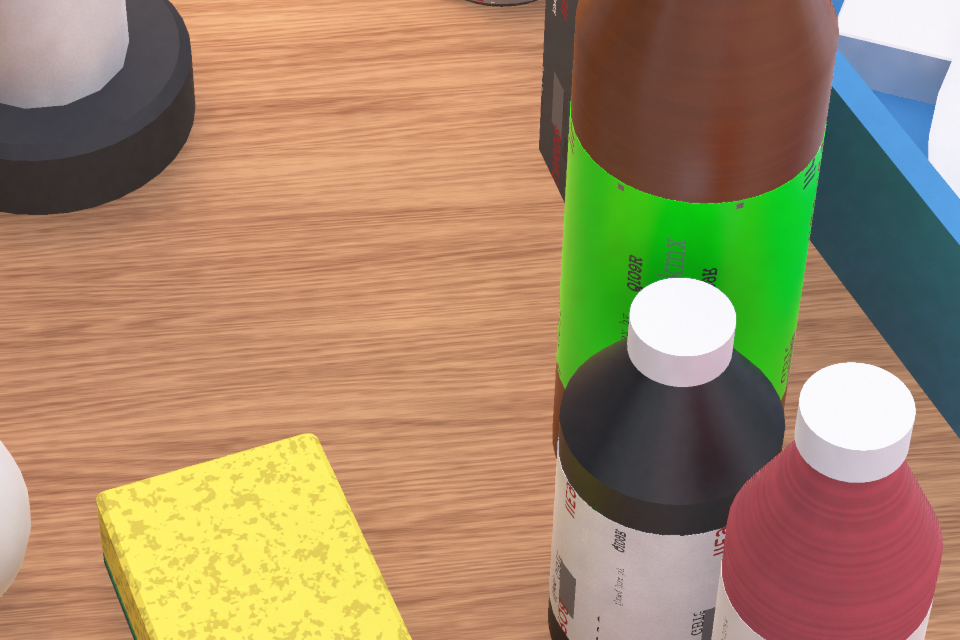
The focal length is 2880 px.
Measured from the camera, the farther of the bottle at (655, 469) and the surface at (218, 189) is the surface at (218, 189).
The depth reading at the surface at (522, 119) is one thousand seventy-one millimetres.
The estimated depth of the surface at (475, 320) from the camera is one thousand two millimetres.
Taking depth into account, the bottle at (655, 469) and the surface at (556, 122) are two hundred thirty-eight millimetres apart.
